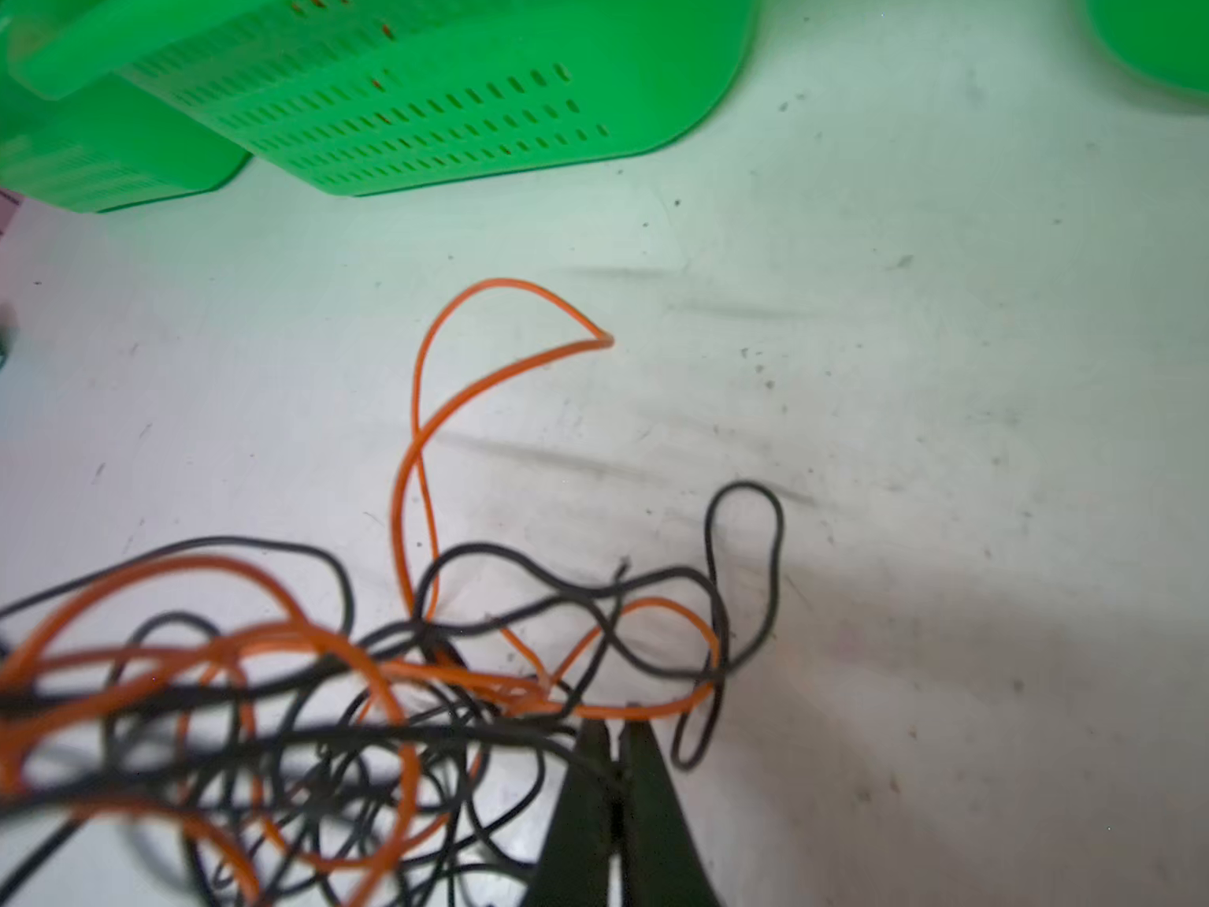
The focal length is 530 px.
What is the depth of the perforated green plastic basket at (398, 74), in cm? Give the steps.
True size ~ 20.8 cm
Opposite edges: (20, 78), (731, 78)
Size in pixels = 731 - 20 = 711 px
Distance from the camera = focal length * true size / size in pixels = 530 * 20.8 / 711 = 15.5 cm
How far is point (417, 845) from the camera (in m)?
0.132
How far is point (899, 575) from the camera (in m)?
0.111
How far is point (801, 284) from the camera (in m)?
0.140
